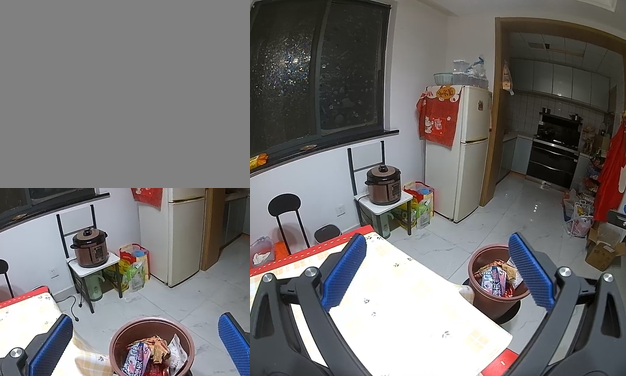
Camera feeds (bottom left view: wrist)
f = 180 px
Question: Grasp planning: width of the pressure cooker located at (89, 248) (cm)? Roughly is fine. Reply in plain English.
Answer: The pressure cooker located at (89, 248) is roughly 28 cm across.

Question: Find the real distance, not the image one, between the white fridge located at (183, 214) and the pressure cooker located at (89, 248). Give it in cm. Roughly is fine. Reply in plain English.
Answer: The vector from the white fridge located at (183, 214) to the pressure cooker located at (89, 248) has a length of 82 cm.

